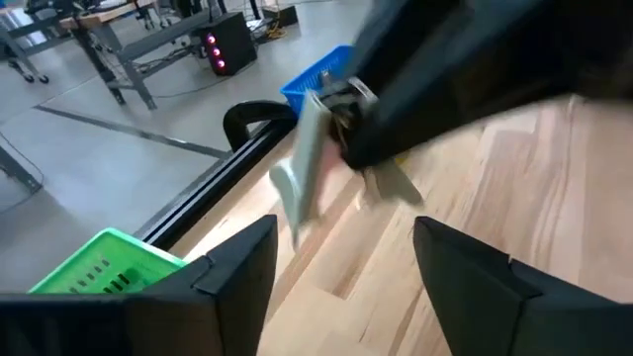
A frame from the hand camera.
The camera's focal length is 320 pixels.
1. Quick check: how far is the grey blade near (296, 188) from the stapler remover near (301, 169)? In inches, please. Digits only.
0.3
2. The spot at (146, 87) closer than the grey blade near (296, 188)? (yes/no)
No.
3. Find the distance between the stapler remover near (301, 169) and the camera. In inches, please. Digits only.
3.9
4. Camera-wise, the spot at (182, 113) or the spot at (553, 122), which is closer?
spot at (553, 122)
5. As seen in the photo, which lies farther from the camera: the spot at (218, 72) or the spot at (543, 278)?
spot at (218, 72)
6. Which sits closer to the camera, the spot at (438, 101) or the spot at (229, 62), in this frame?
spot at (438, 101)
